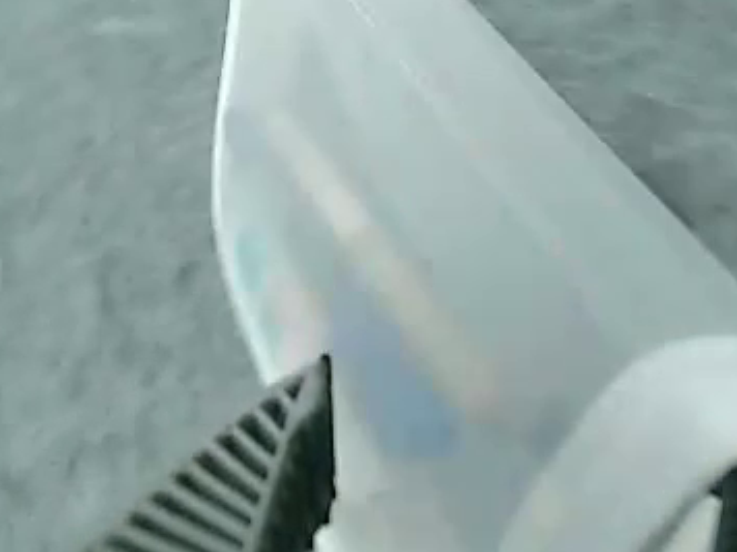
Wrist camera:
Q1. If I'm looking through this camera, how far away is the spot at pixel <48, 67> (inches)? Just the number.
A1. 14.0

Q2. camera to the spot at pixel <98, 296> distance pls
[inches] Just the number.
A2. 12.5

Q3. How far is the spot at pixel <21, 466> located from the spot at pixel <48, 67> (inches)? Just the number.
A3. 5.8

Q4. What's the distance from my viewpoint to the spot at pixel <21, 466> (inches)? Just the number.
A4. 11.9

Q5. What's the z-distance of the spot at pixel <23, 257> from the camera (inches)? Just the number.
A5. 13.0

Q6. The spot at pixel <7, 499>: less than 29 inches from camera?
A6. Yes.

Q7. Guess how far the spot at pixel <580, 83> is from the lens. [inches] Just the number.
A7. 11.5

Q8. Need depth of the spot at pixel <533, 44> from the camera. [inches] Just the number.
A8. 12.2

